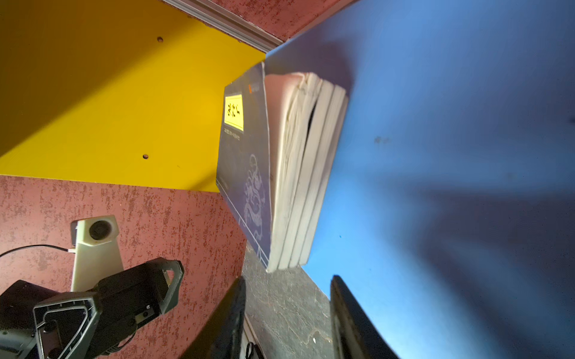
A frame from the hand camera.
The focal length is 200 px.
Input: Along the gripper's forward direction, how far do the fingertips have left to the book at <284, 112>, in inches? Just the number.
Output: 2.4
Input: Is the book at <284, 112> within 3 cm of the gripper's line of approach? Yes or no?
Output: No
